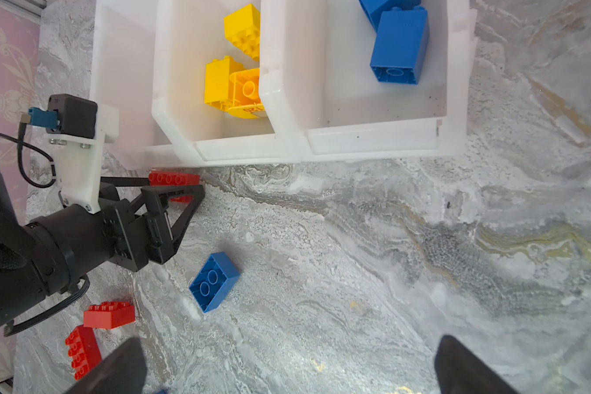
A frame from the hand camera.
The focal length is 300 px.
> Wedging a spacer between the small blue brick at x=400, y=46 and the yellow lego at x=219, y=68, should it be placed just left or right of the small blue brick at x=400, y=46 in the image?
left
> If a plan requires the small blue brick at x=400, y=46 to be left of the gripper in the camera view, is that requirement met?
no
